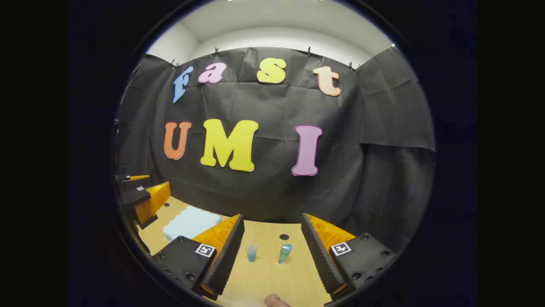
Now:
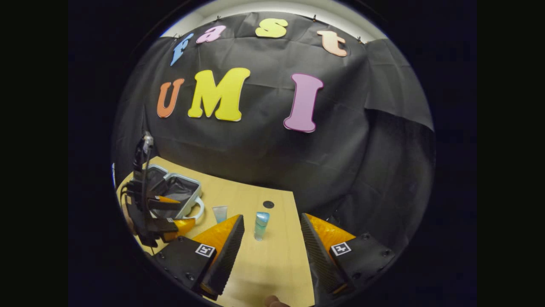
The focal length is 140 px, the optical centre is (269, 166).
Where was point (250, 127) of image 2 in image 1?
[262, 175]
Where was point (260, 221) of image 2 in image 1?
[286, 254]
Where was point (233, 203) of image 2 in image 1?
[255, 239]
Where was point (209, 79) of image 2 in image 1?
[219, 130]
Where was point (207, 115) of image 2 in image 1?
[221, 165]
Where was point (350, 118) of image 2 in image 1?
[346, 155]
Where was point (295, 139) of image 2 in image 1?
[301, 181]
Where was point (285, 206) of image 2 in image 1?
[297, 236]
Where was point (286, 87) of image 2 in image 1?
[291, 138]
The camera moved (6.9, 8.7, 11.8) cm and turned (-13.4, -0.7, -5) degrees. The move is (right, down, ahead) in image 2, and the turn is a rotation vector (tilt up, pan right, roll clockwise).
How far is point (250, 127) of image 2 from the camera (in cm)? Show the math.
Same point in image 1: (262, 175)
Lens distortion: too large to triangulate
Depth: about 66.8 cm
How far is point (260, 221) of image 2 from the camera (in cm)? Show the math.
Same point in image 1: (286, 254)
Lens distortion: too large to triangulate
Depth: about 38.4 cm
